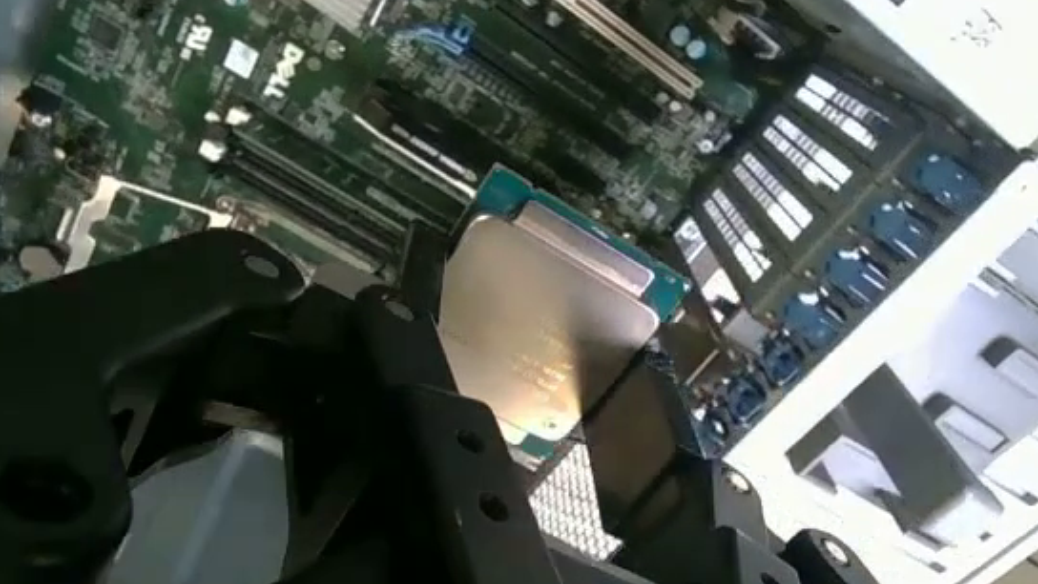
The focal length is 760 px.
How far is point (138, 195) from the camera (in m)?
0.37
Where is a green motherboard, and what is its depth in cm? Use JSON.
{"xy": [306, 71], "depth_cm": 33.7}
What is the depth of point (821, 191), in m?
0.28
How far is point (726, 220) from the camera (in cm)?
33.3
